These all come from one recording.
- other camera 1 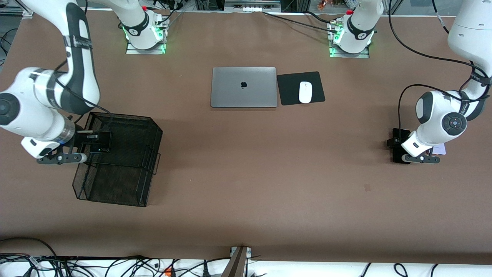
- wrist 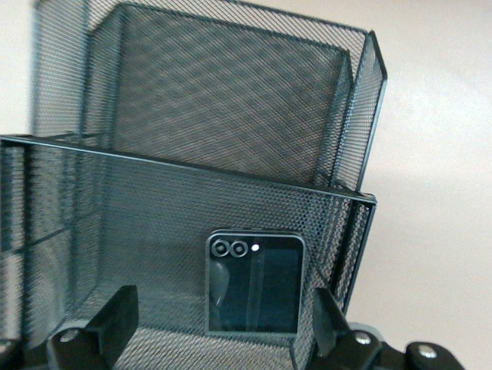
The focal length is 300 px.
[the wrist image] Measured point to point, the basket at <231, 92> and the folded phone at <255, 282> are two hundred four millimetres apart.
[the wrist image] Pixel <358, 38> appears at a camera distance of two hundred sixty-five millimetres.
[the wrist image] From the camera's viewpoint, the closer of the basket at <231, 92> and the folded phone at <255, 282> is the folded phone.
